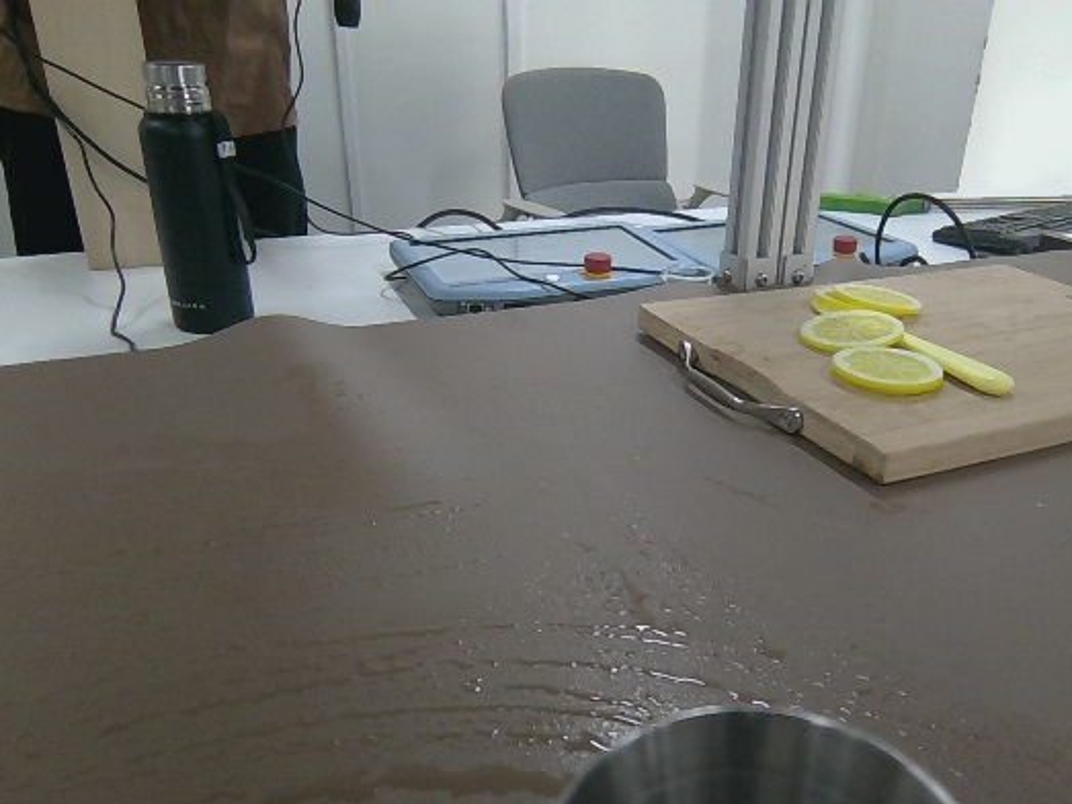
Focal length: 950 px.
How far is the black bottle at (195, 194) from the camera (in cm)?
80.9
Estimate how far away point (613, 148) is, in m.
2.26
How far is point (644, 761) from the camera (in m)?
0.19
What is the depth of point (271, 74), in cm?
137.5
